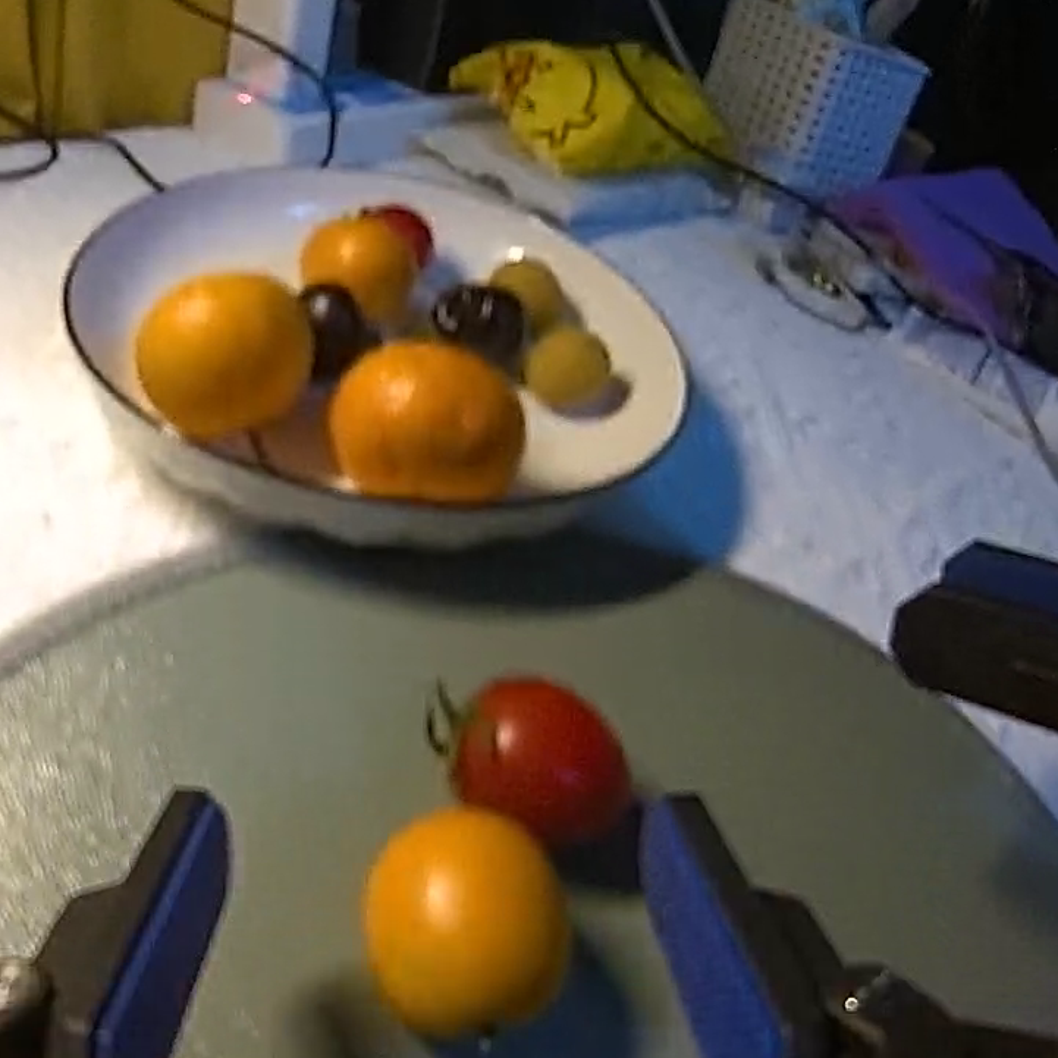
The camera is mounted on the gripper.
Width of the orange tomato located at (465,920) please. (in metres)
Maybe 0.032 m.
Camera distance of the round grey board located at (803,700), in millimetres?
The round grey board located at (803,700) sits about 208 mm away.
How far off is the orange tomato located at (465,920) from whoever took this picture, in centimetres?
It's roughly 12.5 cm from the lens.
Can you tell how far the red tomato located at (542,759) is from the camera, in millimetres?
Maybe 153 mm.
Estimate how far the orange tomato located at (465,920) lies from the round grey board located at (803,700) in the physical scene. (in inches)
Approximately 4.8 in.
